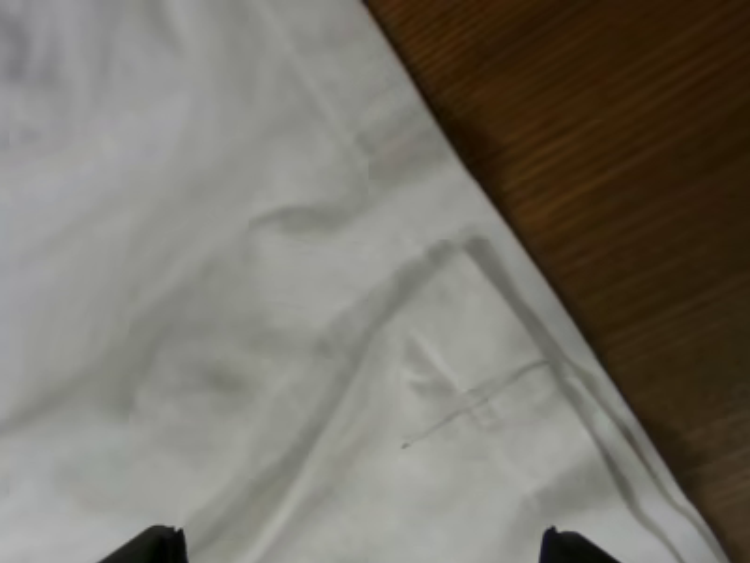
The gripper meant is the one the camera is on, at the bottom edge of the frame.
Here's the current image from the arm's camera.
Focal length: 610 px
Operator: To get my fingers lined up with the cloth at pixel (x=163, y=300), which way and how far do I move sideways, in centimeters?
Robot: left 6.4 cm
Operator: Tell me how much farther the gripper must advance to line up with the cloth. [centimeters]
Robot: about 10.7 cm
